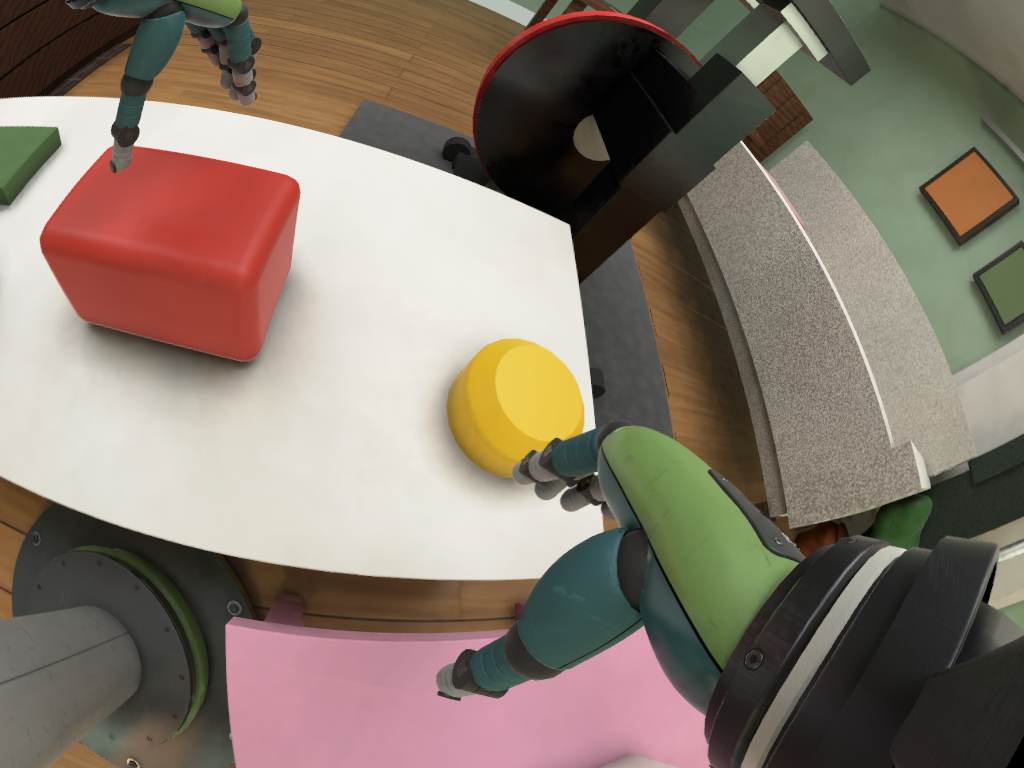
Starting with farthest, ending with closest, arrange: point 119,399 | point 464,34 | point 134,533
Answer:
1. point 464,34
2. point 134,533
3. point 119,399

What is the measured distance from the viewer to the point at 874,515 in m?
1.366

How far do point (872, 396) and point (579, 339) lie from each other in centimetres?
91.2

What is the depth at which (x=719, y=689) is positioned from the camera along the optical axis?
5.0 cm

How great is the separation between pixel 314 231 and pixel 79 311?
279 millimetres

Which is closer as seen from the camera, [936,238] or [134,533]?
[134,533]

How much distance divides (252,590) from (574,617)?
2.333ft

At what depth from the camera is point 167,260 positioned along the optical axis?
0.616 ft

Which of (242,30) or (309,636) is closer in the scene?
(242,30)

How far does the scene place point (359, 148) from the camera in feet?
1.601

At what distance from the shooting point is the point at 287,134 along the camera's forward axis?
1.416 feet

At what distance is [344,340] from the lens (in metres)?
0.372

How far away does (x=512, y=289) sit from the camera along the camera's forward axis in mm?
520

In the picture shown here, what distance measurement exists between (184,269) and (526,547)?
1.264 ft

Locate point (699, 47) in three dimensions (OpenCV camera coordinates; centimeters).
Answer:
(220.2, -395.2, 311.9)

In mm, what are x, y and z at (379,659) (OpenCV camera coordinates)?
(-99, 207, 238)

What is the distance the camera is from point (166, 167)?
0.200 metres

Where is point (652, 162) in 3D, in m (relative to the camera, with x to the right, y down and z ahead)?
(0.237, -0.374, 0.572)

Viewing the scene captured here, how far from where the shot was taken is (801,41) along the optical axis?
34.0cm

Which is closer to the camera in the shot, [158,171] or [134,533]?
[158,171]

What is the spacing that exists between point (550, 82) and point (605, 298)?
0.774 m

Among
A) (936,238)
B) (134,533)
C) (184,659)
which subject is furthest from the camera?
(936,238)

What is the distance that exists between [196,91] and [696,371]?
2209mm
